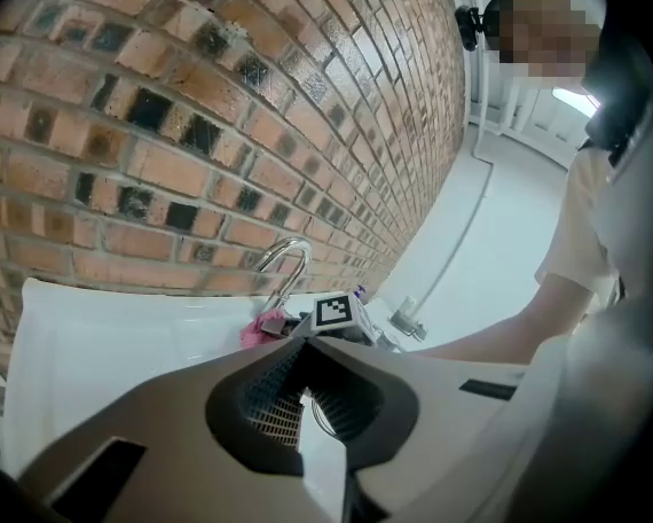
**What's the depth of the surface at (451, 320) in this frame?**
The camera is 127.2 cm from the surface at (451, 320).

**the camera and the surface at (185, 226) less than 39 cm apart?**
yes

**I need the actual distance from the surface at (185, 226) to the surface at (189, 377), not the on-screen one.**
I get 25.5 cm.

